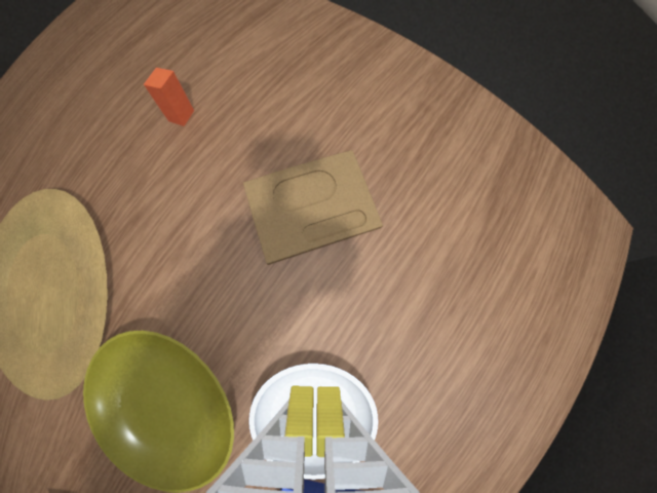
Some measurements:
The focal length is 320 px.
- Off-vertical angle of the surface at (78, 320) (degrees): 75
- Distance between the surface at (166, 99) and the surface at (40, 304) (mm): 296
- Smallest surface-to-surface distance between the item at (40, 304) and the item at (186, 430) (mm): 12
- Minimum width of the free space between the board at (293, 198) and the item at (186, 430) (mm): 109
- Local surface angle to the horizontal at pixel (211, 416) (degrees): 30
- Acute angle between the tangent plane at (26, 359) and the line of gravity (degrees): 74
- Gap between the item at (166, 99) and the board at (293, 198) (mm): 116
